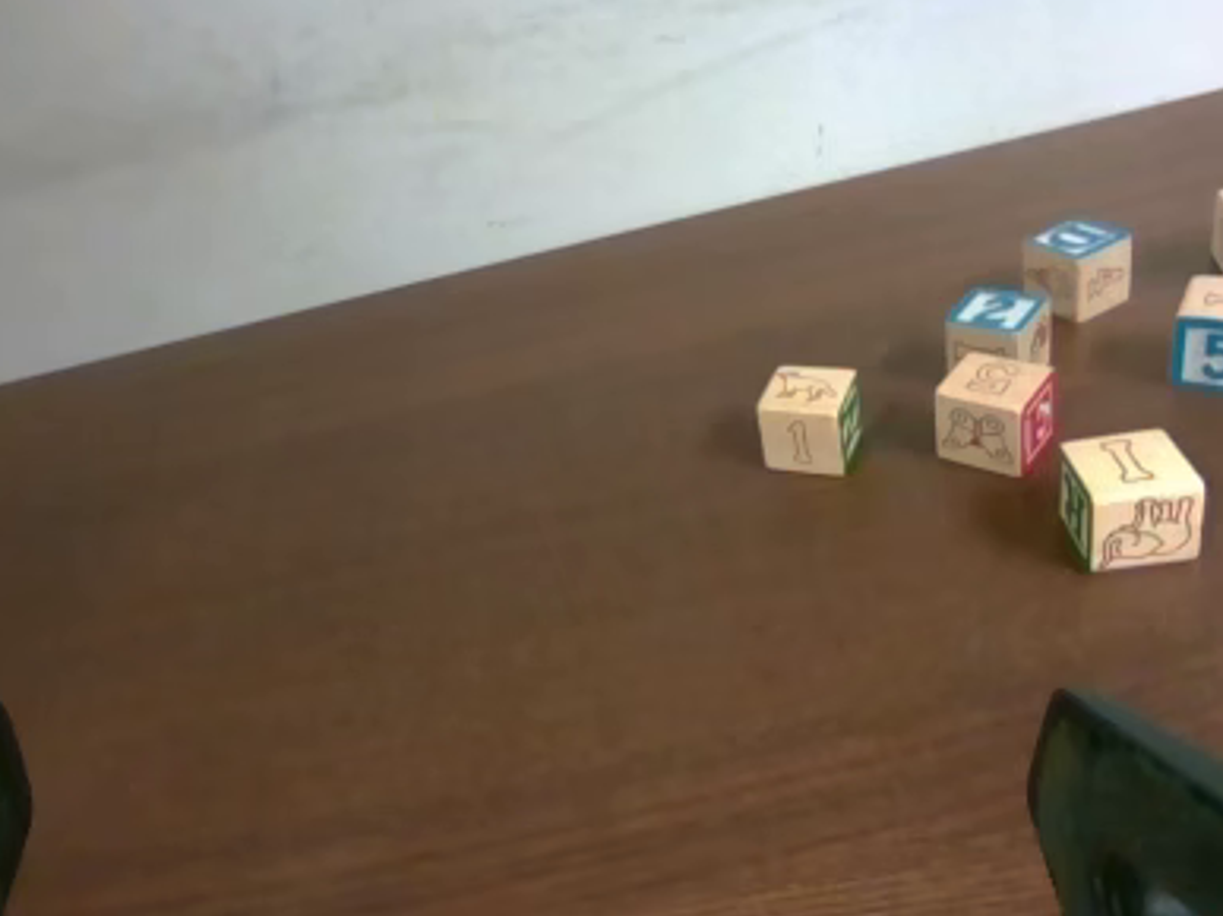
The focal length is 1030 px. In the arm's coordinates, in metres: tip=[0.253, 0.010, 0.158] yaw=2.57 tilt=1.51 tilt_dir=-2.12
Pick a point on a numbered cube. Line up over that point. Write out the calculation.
Numbered cube: pixel (1136, 494)
Going straight down, the gripper lands: below the picture
Error right in the picture ≈ 0.146 m
Error up in the picture ≈ 0.178 m
Picture right, in the arm's axes = (cos(yaw), sin(yaw)) = (cos(2.57), sin(2.57)) = (-0.841, 0.541)
Picture up, in the arm's axes = (-sin(yaw), cos(yaw)) = (-0.541, -0.841)
Move = error right * picture right + error up * picture up = 0.146 * (-0.841, 0.541) + 0.178 * (-0.541, -0.841) = (-0.219, -0.071) m
Goal = tip + move = (0.253, 0.010) + (-0.219, -0.071) = (0.034, -0.061) m
Length of the move = sqrt((-0.219)^2 + (-0.071)^2) = 0.230 m
Lined up to begin with (within 0.02 m)? 0.230 >= 0.02, so no
